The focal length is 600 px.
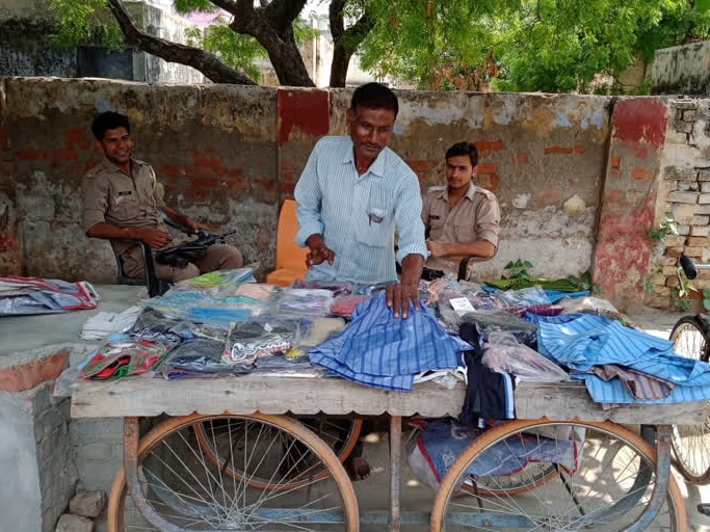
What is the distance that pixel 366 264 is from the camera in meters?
2.96

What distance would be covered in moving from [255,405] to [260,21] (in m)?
5.80

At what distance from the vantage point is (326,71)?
1954cm

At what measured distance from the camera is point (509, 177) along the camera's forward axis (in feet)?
16.5

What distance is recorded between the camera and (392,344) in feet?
6.86

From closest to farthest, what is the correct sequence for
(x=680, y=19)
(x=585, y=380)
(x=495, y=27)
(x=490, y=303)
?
(x=585, y=380)
(x=490, y=303)
(x=495, y=27)
(x=680, y=19)

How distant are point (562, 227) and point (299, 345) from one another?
12.0ft

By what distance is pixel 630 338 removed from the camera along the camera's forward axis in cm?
206

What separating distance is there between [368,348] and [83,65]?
10.2m

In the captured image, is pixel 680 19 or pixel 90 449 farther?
pixel 680 19

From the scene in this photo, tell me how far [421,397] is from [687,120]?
419cm

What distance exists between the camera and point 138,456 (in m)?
2.17

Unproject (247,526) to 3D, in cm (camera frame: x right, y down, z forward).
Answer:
(-42, 103, 239)

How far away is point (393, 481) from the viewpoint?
2.16 meters

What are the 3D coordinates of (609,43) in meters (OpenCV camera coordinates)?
(4.70, -4.12, 11.03)

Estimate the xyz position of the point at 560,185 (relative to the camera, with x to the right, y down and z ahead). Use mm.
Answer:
(1744, -682, 5074)

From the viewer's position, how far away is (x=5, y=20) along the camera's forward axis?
32.8 feet

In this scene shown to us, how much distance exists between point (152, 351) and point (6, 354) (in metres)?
0.74

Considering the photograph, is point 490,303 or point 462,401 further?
point 490,303

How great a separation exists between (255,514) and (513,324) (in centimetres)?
123

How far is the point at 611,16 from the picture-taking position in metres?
8.12

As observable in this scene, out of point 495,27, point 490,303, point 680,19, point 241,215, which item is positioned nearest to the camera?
point 490,303

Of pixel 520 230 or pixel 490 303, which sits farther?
pixel 520 230
